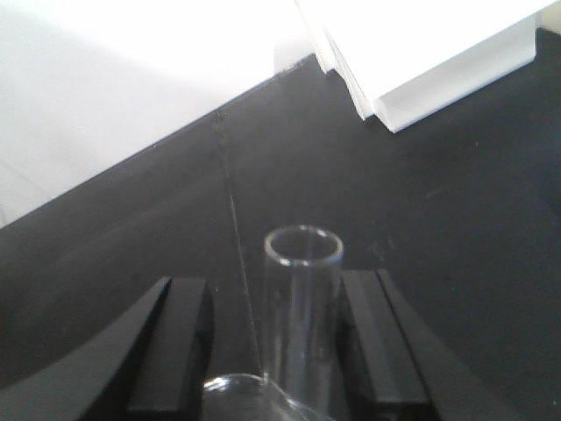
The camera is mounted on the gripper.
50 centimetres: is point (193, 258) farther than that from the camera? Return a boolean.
False

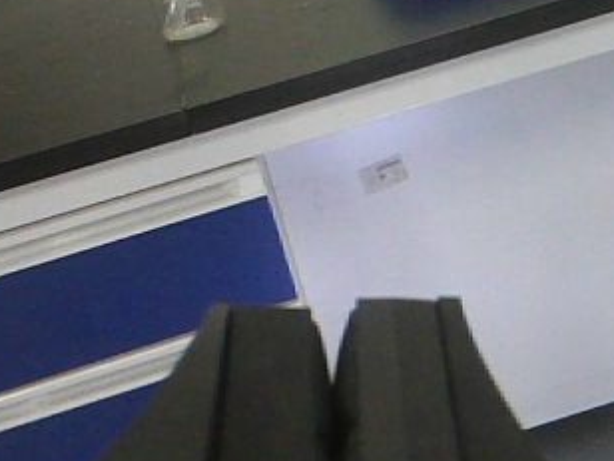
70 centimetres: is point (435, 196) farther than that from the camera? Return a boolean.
True

